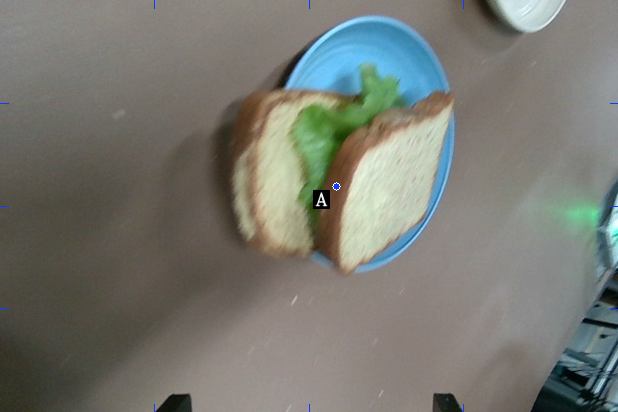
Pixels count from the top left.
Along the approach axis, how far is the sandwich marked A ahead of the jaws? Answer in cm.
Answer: 9.5 centimetres.
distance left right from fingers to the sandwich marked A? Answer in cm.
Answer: Right by 0.8 centimetres.
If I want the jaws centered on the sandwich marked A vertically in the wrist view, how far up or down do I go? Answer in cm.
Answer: Up by 9.2 centimetres.
